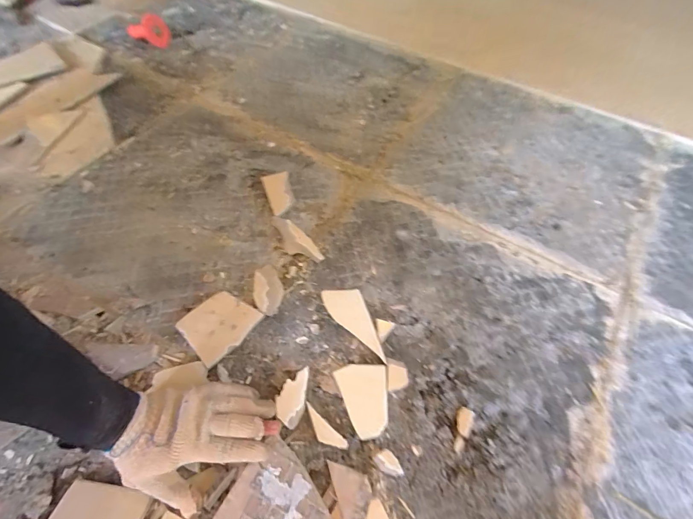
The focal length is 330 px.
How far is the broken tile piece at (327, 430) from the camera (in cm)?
43.6
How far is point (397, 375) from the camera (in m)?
0.465
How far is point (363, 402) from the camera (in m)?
0.445
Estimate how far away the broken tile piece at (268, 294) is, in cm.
54.4
